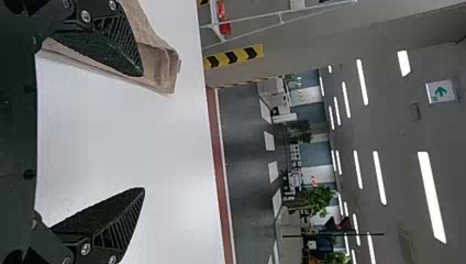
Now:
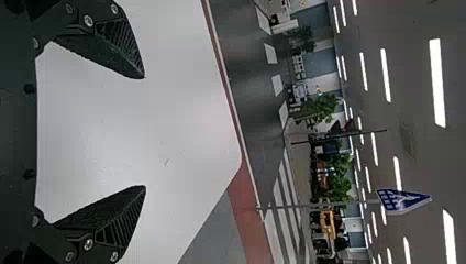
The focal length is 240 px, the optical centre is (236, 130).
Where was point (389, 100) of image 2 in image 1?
[384, 202]
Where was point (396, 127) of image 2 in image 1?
[393, 232]
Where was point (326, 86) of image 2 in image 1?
[322, 177]
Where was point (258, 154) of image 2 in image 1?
[246, 246]
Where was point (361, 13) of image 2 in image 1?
[353, 117]
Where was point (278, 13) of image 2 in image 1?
[279, 106]
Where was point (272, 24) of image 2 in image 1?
[272, 114]
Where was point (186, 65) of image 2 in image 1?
[183, 187]
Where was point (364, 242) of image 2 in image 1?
out of view
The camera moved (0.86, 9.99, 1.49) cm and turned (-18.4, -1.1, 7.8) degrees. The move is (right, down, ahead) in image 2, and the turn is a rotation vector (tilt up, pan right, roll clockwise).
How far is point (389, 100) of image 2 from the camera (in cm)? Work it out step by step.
In image 1: (384, 202)
Lens distortion: small
Corrected for the turn = (384, 202) rotated by (18.4, 1.1, -7.8) degrees = (389, 103)
Disparity in y = 103 - 100 = 3 px, too small to triangulate
Depth by eye ≈ 565.2 cm
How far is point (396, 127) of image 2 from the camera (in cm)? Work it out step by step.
In image 1: (393, 232)
Lens distortion: small
Corrected for the turn = (393, 232) rotated by (18.4, 1.1, -7.8) degrees = (396, 130)
Disparity in y = 130 - 127 = 3 px, too small to triangulate
Depth by eye ≈ 562.9 cm
